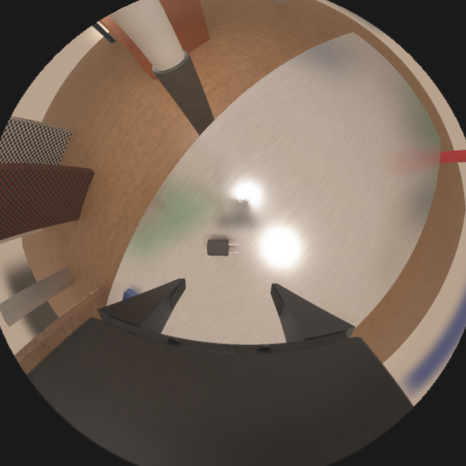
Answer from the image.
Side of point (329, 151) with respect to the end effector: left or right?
right
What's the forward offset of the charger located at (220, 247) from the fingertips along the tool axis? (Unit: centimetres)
approx. 11.4 cm
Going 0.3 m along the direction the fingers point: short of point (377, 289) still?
no
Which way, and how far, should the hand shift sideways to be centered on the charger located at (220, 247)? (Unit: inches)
left by 0.7 in
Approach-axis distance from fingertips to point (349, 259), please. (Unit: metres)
approx. 0.134 m
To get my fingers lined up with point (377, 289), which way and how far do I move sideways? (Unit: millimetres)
right by 373 mm
